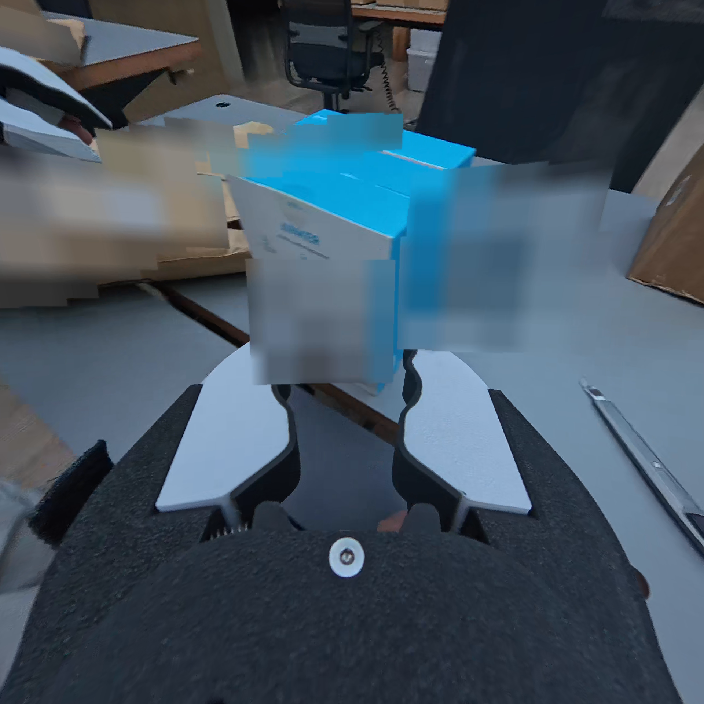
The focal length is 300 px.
Question: What depth does the camera see the office chair at column 331, row 49 at?
Answer: 175.4 centimetres

Question: When you look at this photo, can you tell me which of the two, the point at column 683, row 326 or the point at column 479, row 699, is positioned farther away from the camera that took it?
Answer: The point at column 683, row 326

Question: depth of the point at column 23, row 615
Answer: 19.6 centimetres

Question: How long would a straight line from the point at column 479, row 699 to the metal utility knife at column 640, row 457 be?
Answer: 30.7 centimetres

Question: Which is the far one, the cardboard box at column 670, row 236 or the metal utility knife at column 640, row 457?
Answer: The cardboard box

Question: Is the point at column 642, row 120 farther from the camera than the point at column 80, row 472?
Answer: Yep

Question: depth from camera for the point at column 445, row 446
Answer: 7.3 centimetres

Question: From this vantage point, how far off is the point at column 585, row 31?
Answer: 47.7 centimetres

